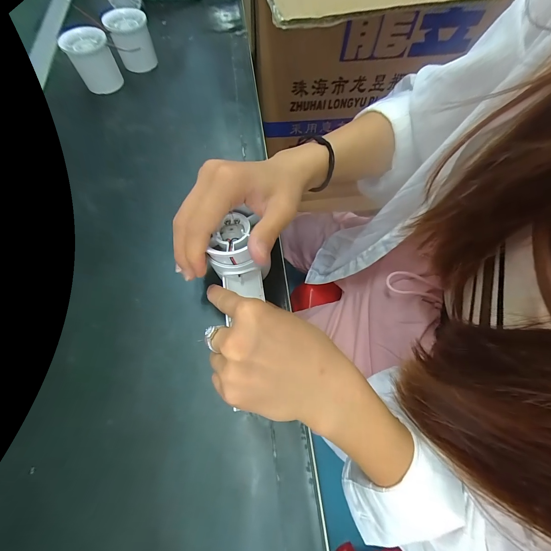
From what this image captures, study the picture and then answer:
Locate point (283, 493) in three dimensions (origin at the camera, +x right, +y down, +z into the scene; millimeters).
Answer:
(6, 161, 190)

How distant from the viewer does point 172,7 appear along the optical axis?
0.471m

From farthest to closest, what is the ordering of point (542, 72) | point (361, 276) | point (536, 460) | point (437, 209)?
1. point (361, 276)
2. point (437, 209)
3. point (542, 72)
4. point (536, 460)

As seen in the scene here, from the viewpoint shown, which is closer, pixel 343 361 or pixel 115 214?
pixel 343 361

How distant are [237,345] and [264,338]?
1.7cm

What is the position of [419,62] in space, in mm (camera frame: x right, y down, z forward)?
(247, -366, 440)

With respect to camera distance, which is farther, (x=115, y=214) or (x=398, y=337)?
(x=398, y=337)

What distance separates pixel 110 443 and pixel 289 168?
264mm

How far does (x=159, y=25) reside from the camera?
0.436 meters

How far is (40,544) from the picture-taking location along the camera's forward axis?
17.8 cm

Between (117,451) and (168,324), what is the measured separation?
0.104 meters

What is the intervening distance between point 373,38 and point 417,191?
317mm

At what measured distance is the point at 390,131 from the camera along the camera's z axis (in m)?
0.255

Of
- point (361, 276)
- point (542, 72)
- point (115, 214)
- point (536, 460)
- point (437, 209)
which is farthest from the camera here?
point (361, 276)

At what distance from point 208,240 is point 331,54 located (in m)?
0.422

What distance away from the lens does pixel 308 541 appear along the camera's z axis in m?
0.180

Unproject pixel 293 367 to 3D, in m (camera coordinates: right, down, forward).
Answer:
(0.011, 0.057, 0.158)

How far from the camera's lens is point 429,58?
1.447 ft

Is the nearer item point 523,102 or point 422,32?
point 523,102

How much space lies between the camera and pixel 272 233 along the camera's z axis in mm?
174

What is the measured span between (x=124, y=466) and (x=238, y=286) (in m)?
0.163

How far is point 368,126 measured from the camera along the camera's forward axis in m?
0.251

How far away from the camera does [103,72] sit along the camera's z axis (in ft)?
1.133
